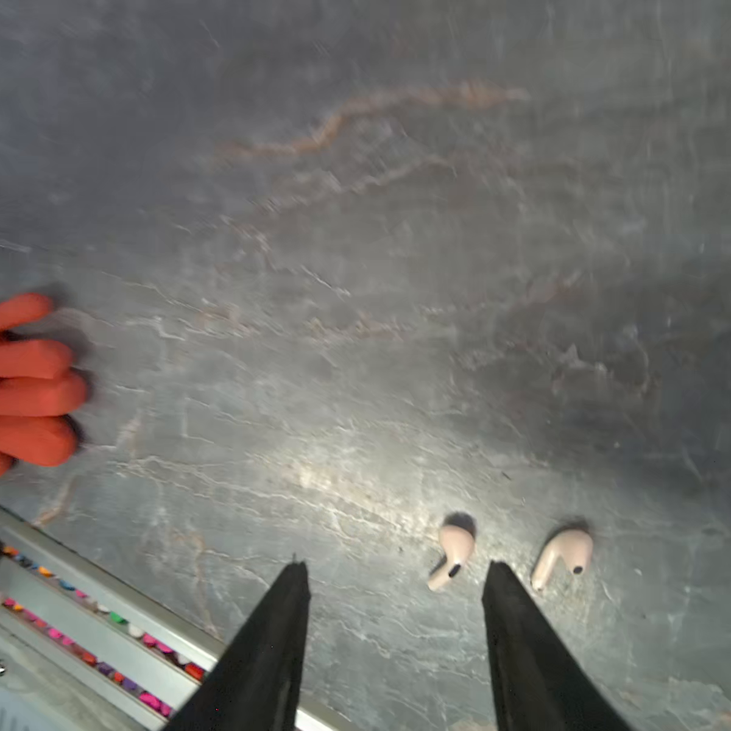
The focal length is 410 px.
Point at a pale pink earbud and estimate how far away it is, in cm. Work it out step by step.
Location: (569, 549)
Edge pixels: (534, 569), (593, 542)
Apparent size = √((593 - 534)² + (569 - 542)²) = 65 px
Real size ≈ 2.8 cm
Depth = focal length × real size / apparent size = 410 × 2.8 / 65 = 17.7 cm
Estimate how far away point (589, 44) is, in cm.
18.4
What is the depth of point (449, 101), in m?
0.200
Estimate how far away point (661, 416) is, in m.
0.174
